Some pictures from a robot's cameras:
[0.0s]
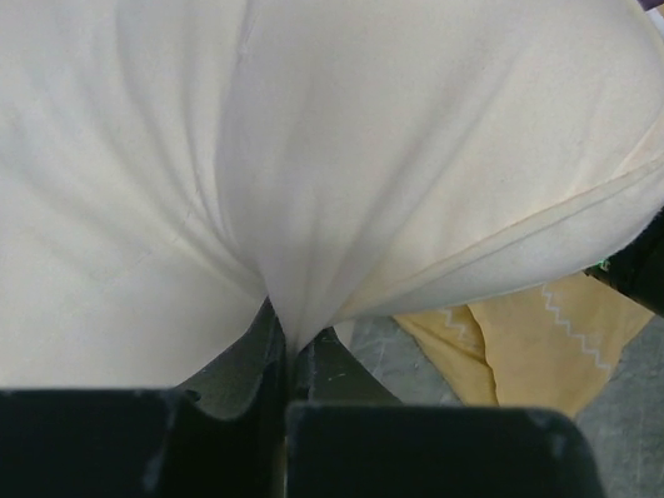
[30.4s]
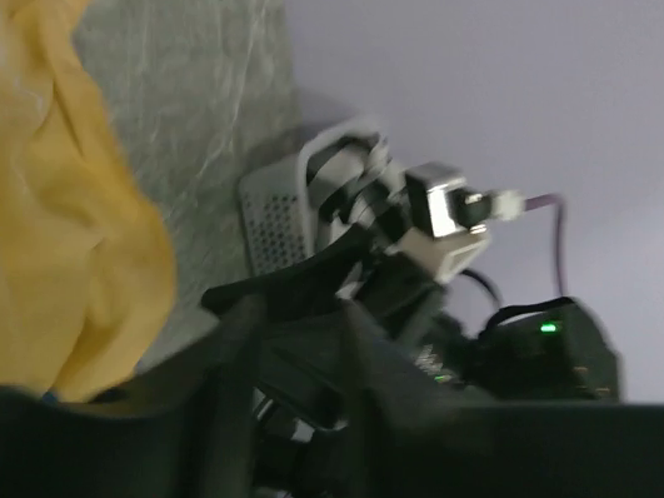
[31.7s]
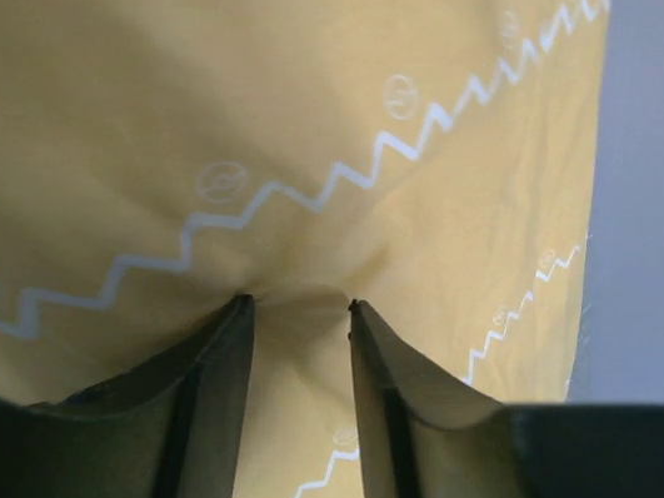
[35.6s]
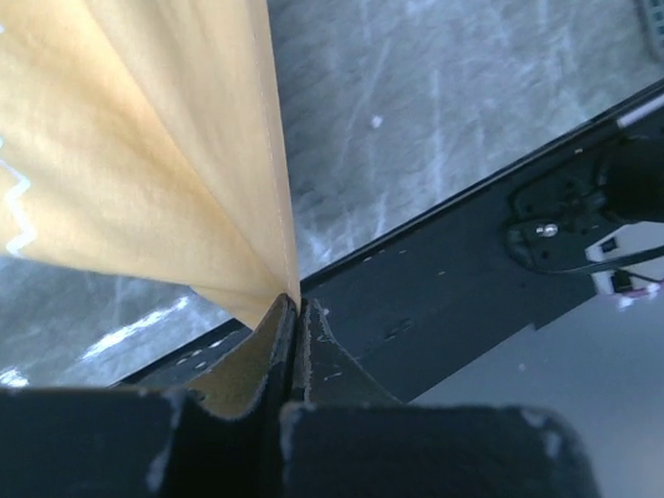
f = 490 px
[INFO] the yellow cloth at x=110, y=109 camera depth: 26 cm
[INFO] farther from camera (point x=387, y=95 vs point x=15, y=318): Point x=387, y=95
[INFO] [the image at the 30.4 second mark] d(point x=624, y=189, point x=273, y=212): 44 cm
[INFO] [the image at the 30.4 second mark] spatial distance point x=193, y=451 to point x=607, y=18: 67 cm
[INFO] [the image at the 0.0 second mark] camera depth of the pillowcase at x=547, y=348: 46 cm
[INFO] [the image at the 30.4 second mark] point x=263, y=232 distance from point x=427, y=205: 29 cm
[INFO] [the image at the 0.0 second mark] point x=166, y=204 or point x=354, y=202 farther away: Point x=166, y=204
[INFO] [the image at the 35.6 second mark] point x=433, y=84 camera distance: 34 cm
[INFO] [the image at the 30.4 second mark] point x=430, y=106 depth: 67 cm
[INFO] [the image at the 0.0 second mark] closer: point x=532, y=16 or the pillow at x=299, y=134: Point x=532, y=16
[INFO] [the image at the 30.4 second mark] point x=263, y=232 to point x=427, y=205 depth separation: 26 cm
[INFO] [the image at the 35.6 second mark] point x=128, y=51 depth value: 25 cm
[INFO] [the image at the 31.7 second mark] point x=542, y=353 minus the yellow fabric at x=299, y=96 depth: 18 cm
